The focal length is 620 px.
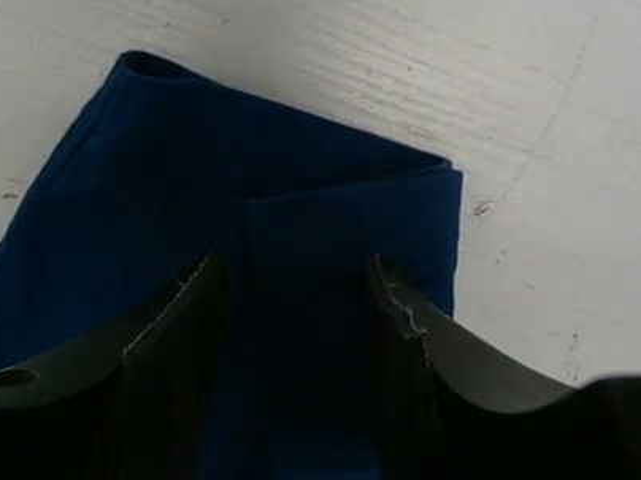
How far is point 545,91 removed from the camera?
16.2cm

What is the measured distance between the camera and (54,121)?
0.498 feet

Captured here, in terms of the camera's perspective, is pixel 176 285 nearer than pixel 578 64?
Yes

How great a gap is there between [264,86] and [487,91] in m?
0.058

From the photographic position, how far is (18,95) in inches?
5.87

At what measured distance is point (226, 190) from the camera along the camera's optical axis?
15.7 cm

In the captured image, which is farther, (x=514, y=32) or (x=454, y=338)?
(x=514, y=32)

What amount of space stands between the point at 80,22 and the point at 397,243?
0.095m

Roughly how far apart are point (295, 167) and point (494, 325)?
74mm

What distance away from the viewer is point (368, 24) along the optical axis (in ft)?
0.500

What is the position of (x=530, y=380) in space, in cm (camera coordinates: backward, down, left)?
(-7.9, 1.8, -2.6)

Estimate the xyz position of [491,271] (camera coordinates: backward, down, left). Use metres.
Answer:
(-0.175, 0.009, -0.048)

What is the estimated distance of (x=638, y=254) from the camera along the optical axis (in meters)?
0.177

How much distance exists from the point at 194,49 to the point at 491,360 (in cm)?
10.5

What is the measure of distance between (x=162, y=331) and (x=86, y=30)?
0.088 metres

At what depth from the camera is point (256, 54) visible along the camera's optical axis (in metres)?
0.152

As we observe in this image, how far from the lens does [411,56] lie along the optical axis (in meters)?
0.156

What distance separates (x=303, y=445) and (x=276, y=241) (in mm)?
56

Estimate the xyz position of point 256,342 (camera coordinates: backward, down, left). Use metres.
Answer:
(-0.165, 0.027, 0.017)

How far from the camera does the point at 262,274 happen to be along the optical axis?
15.9 centimetres

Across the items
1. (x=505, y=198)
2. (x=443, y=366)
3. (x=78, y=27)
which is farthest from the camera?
(x=505, y=198)

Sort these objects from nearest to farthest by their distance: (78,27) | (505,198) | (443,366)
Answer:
(443,366) < (78,27) < (505,198)
